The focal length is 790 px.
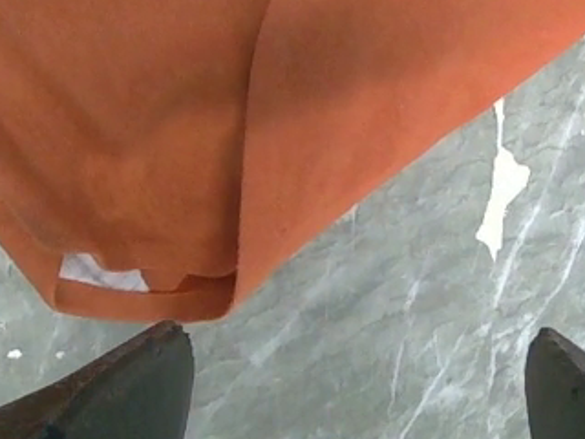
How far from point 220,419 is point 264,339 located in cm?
3.0

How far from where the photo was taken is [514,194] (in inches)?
10.08

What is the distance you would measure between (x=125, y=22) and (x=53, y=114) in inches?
1.02

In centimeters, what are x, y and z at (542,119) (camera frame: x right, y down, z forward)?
(8.0, -3.2, 24.7)

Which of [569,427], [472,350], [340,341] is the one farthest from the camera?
[472,350]

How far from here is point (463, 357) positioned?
279mm

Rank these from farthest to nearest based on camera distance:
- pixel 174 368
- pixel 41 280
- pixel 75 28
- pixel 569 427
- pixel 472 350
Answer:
pixel 472 350 > pixel 41 280 > pixel 75 28 > pixel 174 368 > pixel 569 427

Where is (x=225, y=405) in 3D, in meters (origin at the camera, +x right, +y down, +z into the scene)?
(-0.020, 0.058, 0.247)

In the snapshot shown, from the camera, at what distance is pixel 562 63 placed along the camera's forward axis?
0.790 ft

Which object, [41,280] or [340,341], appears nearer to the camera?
[41,280]

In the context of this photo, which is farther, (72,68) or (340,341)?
(340,341)

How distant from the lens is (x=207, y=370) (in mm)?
239

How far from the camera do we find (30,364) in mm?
217

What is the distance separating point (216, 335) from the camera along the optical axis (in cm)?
23.5

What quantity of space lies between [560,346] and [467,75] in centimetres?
10.6

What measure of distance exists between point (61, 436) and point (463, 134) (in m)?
0.172

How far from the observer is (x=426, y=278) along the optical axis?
0.844ft

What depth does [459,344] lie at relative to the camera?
0.903 ft

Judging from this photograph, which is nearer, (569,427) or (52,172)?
(569,427)

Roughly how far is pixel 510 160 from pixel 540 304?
6.4 cm

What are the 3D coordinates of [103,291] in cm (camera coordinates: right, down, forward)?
(-4.8, 1.9, 21.1)

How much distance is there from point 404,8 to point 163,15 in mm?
59

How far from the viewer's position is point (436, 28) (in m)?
0.203
